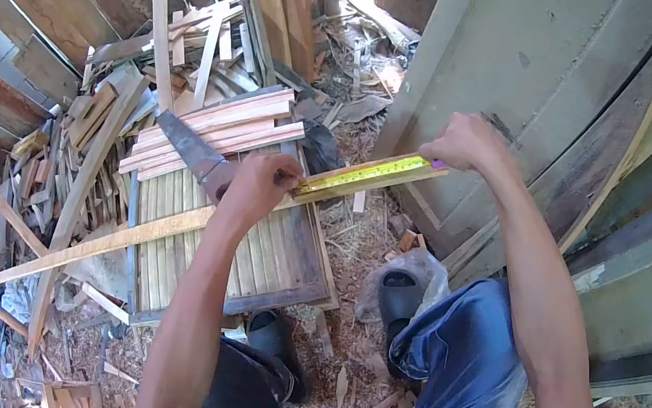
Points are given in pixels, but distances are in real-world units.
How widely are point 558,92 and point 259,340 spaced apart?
788mm

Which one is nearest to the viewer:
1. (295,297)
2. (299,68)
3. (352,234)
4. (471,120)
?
(471,120)

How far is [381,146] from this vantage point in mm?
799

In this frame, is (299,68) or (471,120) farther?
(299,68)

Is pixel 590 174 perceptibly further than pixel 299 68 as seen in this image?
No

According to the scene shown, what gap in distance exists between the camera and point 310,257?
44.2 cm

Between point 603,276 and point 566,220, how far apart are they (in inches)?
4.99

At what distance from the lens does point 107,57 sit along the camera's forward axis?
33.71 inches

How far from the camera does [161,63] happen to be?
2.190 ft

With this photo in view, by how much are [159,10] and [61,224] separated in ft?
2.377

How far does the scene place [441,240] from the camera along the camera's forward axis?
2.330ft

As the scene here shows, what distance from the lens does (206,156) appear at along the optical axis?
1.660ft

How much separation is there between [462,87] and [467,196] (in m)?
0.221

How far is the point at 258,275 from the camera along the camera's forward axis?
17.57 inches

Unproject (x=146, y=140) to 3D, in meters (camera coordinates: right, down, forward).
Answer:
(-0.362, -0.136, 0.565)

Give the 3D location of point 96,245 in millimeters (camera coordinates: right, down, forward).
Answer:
(-449, 70, 502)

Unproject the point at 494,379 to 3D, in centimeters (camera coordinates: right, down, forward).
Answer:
(18.5, 18.5, 27.1)

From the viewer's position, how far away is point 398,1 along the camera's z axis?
41.65 inches

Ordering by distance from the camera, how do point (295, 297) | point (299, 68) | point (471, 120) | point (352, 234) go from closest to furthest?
point (471, 120), point (295, 297), point (352, 234), point (299, 68)

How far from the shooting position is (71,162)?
826 millimetres

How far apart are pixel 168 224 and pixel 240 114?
231mm

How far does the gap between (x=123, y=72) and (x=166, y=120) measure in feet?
2.020
